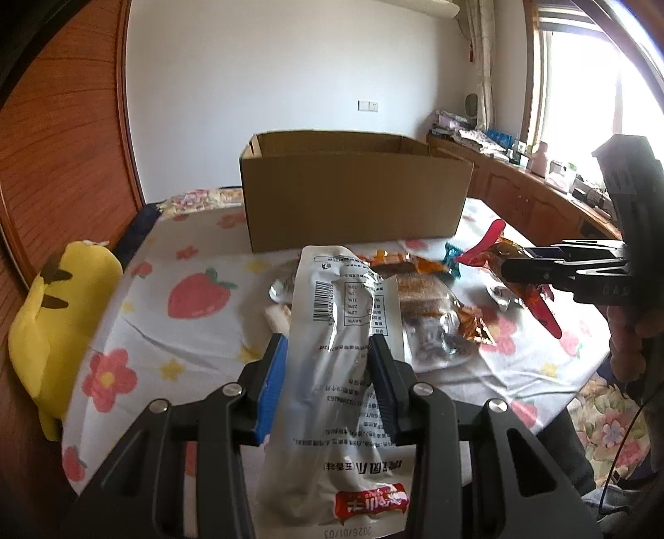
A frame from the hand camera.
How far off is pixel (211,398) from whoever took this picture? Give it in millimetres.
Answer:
Approximately 68 millimetres
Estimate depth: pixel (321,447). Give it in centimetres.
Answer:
Approximately 8.7 centimetres
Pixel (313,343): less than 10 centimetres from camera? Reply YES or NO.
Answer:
NO
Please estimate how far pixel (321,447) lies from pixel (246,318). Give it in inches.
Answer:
Approximately 6.4 inches
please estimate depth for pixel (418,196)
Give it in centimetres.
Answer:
Approximately 30.7 centimetres
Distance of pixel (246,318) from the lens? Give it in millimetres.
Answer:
Approximately 228 millimetres
